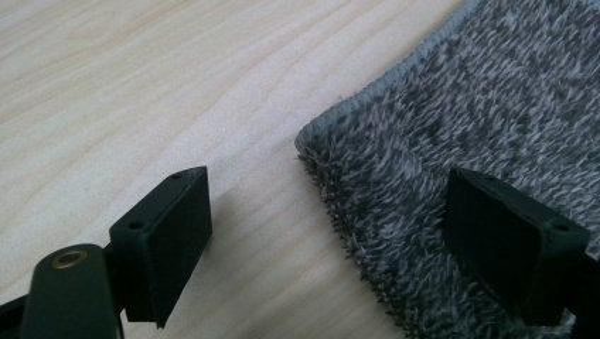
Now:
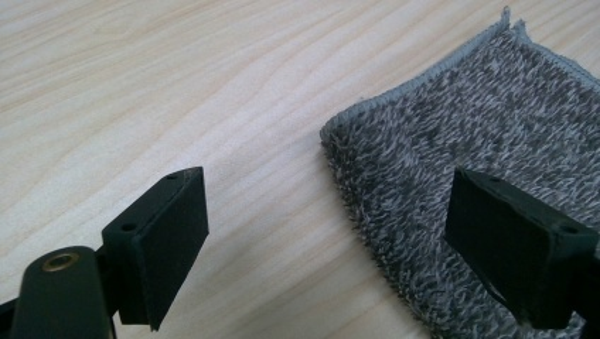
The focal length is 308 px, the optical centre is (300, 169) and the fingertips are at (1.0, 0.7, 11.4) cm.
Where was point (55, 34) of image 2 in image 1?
[23, 42]
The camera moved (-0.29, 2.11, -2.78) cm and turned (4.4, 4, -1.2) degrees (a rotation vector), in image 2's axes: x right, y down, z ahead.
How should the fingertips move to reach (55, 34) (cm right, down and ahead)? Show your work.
In image 1: (23, 42)
Lens distortion: small
Corrected for the turn = (23, 42) rotated by (-4.4, -4, 1.2) degrees = (-7, 55)
Disparity in x = -7 - 55 = -62 px
Pixels from centre = -7 - 300 = -307 px
Depth = (focal length * move right - pixels from centre * move ahead) / disparity = (308 * (-0.29) - (-307) * (-2.78)) / (-62) = (-89.32 - 853.46) / (-62) = -942.78 / (-62) = 15.2 cm
Right of the camera ≈ -12.2 cm
Down from the camera ≈ -6.8 cm
Offset = (right, down, depth) - fingertips = (-12.2, -6.8, 15.2) - (1.0, 0.7, 11.4) = (-13.2, -7.5, 3.8) cm
Would closing now pinch that exact spot? no
